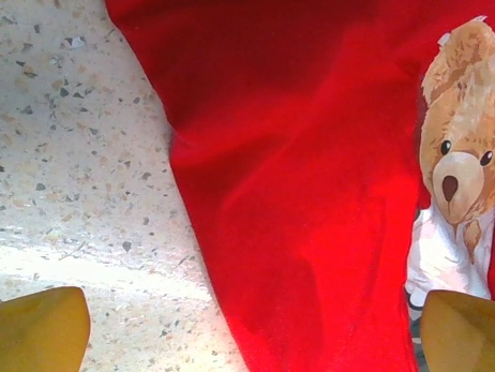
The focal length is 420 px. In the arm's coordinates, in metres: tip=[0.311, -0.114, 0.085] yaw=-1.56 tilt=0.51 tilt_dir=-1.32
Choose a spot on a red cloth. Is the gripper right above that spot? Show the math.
Red cloth: at (282, 25)
Spot straight below the gripper: (158, 190)
Gap right in the picture ~ 0.048 m
Gap up in the picture ~ 0.057 m
Picture right, in the arm's axes = (cos(yaw), sin(yaw)) = (cos(-1.56), sin(-1.56)) = (0.011, -1.000)
Picture up, in the arm's axes = (-sin(yaw), cos(yaw)) = (1.000, 0.011)
Move = gap right * picture right + gap up * picture up = 0.048 * (0.011, -1.000) + 0.057 * (1.000, 0.011) = (0.058, -0.047) m
Target = tip + move = (0.311, -0.114) + (0.058, -0.047) = (0.369, -0.161) m
Length of the move = sqrt(0.058**2 + (-0.047)**2) = 0.075 m
Lined up (within 0.02 m)? 0.075 >= 0.02, so no
